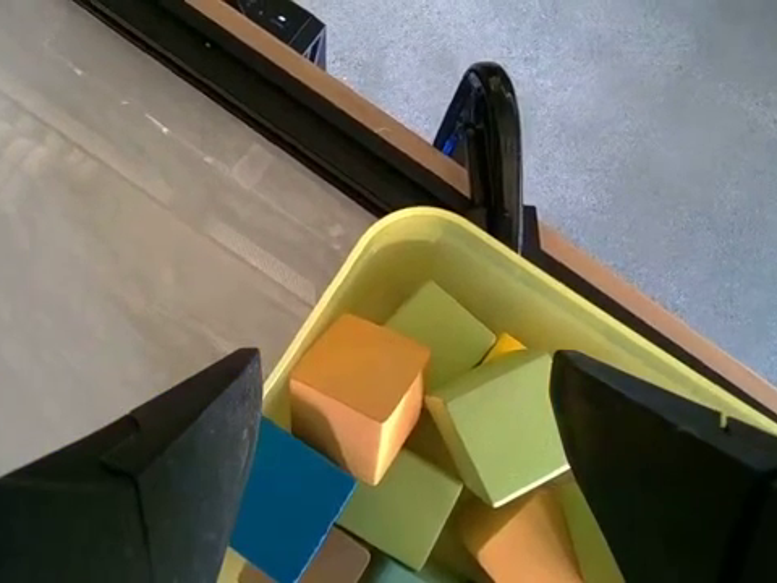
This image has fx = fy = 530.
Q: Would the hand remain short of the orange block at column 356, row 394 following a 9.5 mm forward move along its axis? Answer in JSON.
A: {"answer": true}
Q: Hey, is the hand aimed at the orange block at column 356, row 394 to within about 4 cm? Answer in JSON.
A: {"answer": true}
